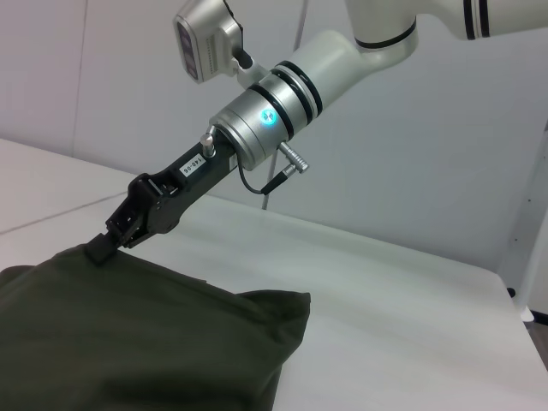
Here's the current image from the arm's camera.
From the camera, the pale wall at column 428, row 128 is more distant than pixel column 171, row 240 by eleven centimetres.
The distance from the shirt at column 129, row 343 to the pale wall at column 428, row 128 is fifty-three centimetres.
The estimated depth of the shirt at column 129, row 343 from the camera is thirty-nine centimetres.
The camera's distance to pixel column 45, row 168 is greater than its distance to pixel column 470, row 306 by twenty-one centimetres.
